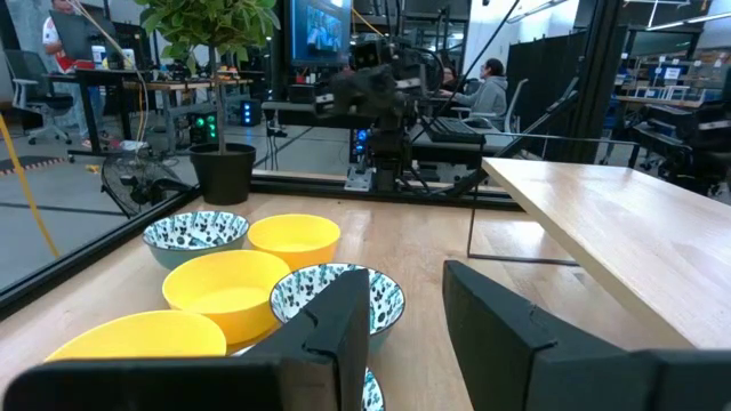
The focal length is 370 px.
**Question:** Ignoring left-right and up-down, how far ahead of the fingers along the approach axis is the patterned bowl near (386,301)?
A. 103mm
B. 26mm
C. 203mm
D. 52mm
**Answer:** C

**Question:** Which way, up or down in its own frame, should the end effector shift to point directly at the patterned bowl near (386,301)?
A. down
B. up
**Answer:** A

